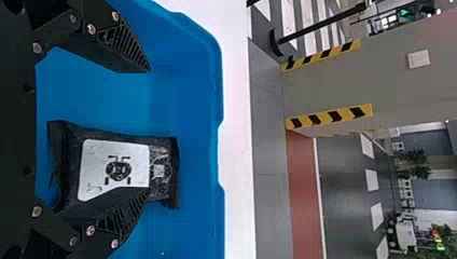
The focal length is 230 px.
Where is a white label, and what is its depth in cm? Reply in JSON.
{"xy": [114, 161], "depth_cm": 23.6}
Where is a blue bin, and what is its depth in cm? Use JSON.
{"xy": [170, 105], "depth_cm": 33.3}
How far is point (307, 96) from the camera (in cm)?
232.8
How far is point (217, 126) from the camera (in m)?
0.31
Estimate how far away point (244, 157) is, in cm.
46.9
